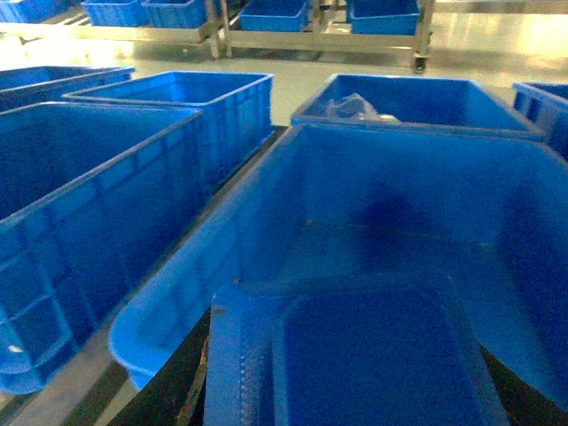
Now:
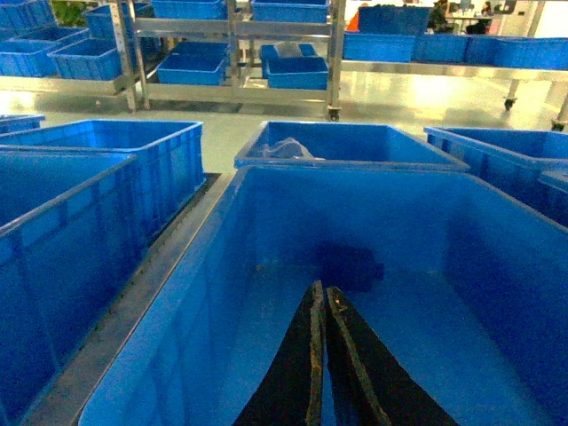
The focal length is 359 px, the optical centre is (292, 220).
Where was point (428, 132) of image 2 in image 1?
[517, 89]
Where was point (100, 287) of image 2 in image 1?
[167, 228]
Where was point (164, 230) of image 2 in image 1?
[229, 179]
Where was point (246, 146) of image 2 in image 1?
[306, 103]
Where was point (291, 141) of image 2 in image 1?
[356, 97]
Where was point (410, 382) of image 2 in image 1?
on the gripper
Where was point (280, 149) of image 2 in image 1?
[344, 105]
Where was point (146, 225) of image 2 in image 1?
[212, 175]
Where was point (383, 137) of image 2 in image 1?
[461, 94]
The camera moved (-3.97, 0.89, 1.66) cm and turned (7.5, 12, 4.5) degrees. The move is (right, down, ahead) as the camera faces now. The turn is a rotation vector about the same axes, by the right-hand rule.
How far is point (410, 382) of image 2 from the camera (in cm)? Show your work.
In image 1: it moves with the camera, so can't triangulate
Depth: about 6.7 cm
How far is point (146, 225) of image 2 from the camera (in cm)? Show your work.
In image 1: (212, 175)
Lens distortion: small
Corrected for the turn = (212, 175) rotated by (-7.5, -12, -4.5) degrees = (127, 231)
Parallax in x = 127 - 146 = -19 px
Pixels from centre = 127 - 292 = -165 px
Depth = (focal length * move right - pixels from centre * move ahead) / parallax = (359 * (-3.97) - (-165) * 1.66) / (-19) = (-1425.23 - (-273.9)) / (-19) = -1151.33 / (-19) = 60.6 cm
